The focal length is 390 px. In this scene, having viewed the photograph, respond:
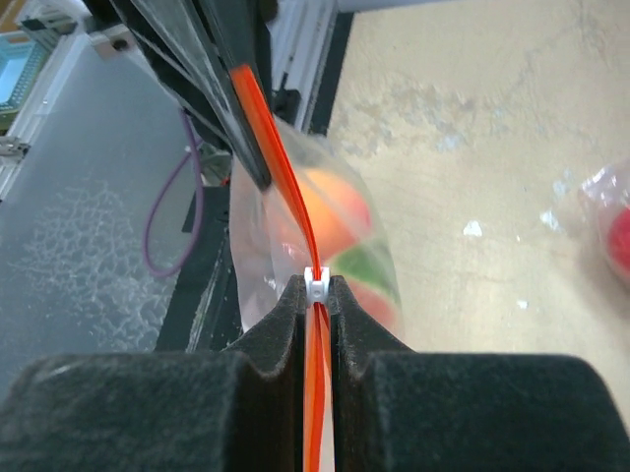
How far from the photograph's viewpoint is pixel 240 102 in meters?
0.123

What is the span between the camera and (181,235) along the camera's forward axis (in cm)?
48.4

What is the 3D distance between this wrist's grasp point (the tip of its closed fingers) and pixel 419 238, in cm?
26.8

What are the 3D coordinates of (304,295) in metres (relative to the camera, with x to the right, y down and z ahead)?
(-0.005, 0.017, 0.120)

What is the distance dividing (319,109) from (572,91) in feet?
0.950

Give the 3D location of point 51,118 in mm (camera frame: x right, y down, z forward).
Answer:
(-482, -219, 682)

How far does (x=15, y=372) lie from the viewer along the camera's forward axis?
1.564ft

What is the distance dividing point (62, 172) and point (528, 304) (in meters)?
0.674

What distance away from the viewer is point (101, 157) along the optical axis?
1.943 feet

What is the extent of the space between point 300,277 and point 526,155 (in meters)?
0.355

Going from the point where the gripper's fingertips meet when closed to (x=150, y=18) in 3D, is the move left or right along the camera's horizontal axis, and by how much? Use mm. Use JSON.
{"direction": "left", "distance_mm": 49}

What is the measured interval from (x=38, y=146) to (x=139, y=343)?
1.486 ft

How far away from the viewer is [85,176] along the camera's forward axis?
587 mm

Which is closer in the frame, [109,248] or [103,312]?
[103,312]

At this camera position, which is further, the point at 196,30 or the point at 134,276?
the point at 134,276

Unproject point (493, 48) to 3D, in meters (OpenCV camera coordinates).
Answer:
(0.208, -0.233, 0.463)

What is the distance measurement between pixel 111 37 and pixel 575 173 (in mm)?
401

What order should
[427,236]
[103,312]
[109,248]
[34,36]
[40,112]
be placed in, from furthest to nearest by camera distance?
[34,36]
[40,112]
[109,248]
[103,312]
[427,236]

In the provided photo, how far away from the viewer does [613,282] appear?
32.9 cm

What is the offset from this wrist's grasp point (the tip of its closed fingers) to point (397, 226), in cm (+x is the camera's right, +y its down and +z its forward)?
(8.1, -3.1, 26.0)

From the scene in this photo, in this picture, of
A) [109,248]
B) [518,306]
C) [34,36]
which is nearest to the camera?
[518,306]

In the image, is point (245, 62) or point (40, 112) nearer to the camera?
point (245, 62)

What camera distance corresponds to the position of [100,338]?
1.506 ft

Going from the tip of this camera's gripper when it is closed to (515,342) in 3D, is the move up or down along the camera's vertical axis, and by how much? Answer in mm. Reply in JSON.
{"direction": "down", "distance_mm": 73}

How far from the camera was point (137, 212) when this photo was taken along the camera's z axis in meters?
0.522

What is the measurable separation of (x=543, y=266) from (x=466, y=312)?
0.082 metres

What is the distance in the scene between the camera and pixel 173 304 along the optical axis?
446mm
